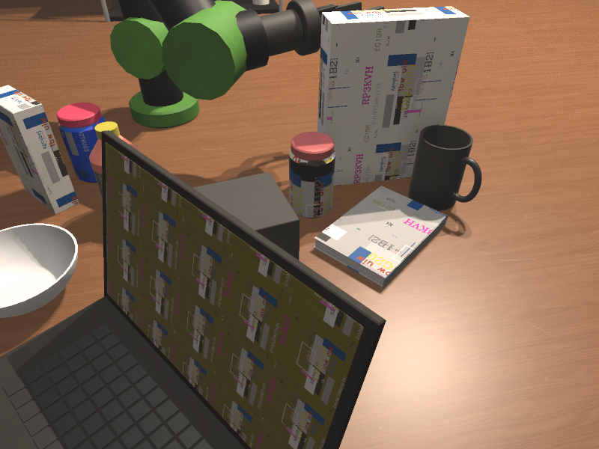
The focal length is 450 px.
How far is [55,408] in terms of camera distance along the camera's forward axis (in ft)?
1.453

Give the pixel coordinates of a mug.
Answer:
(442, 168)

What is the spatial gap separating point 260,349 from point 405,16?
50.2cm

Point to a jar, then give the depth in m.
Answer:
(311, 174), 0.638 m

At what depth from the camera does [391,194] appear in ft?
2.353

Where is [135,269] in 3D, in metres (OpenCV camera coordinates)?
(-0.174, 0.048, 0.479)

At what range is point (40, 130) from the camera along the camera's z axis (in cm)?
62.7

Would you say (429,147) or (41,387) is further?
(429,147)

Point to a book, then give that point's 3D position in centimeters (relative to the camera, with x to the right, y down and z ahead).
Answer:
[380,234], at (11.6, 1.4, 64.1)

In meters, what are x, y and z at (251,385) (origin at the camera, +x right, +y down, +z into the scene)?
(-0.041, 0.137, 0.383)

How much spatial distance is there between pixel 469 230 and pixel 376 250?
0.544ft

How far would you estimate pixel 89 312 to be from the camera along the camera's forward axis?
1.759 ft

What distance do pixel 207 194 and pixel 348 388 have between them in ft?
1.153

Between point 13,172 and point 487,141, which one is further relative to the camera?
point 487,141

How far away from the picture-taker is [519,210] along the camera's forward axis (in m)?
0.717

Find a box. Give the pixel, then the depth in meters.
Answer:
(385, 85), 0.666 meters

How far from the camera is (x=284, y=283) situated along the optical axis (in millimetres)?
323

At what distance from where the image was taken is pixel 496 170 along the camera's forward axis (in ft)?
2.646

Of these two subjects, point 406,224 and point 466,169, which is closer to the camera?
point 406,224

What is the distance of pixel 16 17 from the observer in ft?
4.945

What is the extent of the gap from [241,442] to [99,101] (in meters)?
0.861
